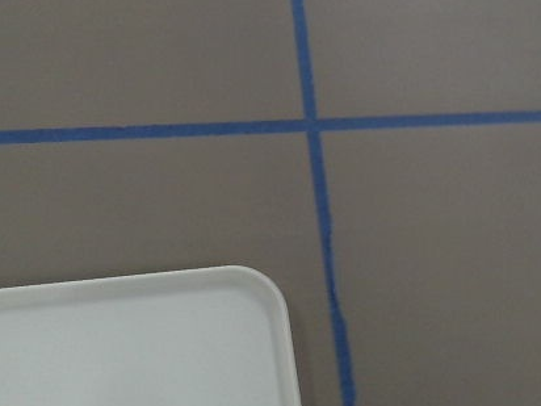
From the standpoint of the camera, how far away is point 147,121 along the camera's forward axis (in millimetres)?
441

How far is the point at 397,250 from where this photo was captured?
423 millimetres

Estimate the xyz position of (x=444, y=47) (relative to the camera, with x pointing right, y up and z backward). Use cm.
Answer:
(13.5, 12.0, -47.6)

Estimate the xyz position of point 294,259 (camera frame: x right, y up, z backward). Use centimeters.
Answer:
(1.7, -3.9, -41.7)

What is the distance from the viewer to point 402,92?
461 millimetres

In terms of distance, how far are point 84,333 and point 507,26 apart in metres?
0.39

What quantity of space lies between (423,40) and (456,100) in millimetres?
55

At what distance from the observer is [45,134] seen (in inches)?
17.04

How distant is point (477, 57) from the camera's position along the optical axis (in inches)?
18.71

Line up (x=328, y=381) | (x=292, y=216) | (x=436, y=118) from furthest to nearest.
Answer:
(x=436, y=118) → (x=292, y=216) → (x=328, y=381)

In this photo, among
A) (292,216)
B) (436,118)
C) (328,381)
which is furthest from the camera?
(436,118)

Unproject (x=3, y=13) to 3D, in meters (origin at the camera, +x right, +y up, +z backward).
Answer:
(-0.189, 0.133, -0.458)

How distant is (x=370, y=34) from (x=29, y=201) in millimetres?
275

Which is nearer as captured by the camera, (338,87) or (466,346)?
(466,346)

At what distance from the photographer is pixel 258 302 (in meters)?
0.40

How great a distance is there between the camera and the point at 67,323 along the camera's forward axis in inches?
15.45

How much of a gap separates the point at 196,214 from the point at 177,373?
10.7 cm

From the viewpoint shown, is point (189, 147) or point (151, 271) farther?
point (189, 147)

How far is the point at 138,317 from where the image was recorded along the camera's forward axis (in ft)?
1.30

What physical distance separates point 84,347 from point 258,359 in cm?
10.9

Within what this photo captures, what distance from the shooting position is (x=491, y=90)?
467 millimetres

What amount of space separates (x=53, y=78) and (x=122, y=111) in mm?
53

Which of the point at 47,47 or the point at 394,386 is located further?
the point at 47,47
